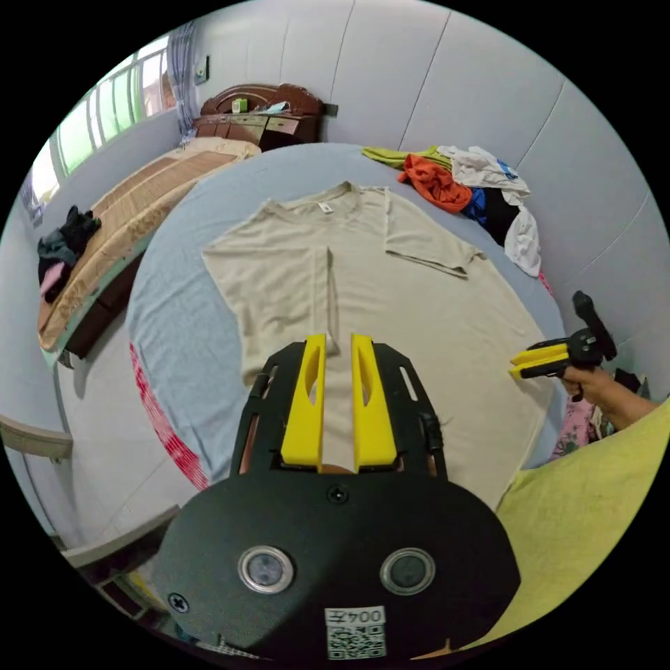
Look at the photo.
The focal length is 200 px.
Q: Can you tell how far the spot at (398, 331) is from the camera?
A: The spot at (398, 331) lies at roughly 32.5 cm from the camera.
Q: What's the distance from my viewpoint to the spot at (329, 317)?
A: From the viewpoint of this photo, the spot at (329, 317) is 31.4 cm away.
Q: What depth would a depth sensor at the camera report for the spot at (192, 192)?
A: The estimated depth of the spot at (192, 192) from the camera is 40.5 cm.
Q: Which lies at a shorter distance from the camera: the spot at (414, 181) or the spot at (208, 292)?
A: Of the spot at (208, 292) and the spot at (414, 181), the one nearer the lens is the spot at (208, 292).
